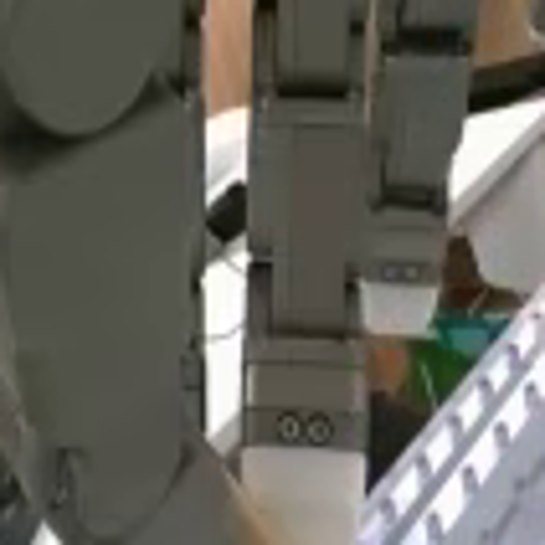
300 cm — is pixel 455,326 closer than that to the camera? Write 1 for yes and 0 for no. 1
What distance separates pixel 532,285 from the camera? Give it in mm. 930 mm
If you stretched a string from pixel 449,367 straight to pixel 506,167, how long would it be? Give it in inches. 21.6 in
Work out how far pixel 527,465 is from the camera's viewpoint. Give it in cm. 28.5 cm
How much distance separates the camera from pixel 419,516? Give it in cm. 29.1 cm
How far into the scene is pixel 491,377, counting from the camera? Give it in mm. 341 mm
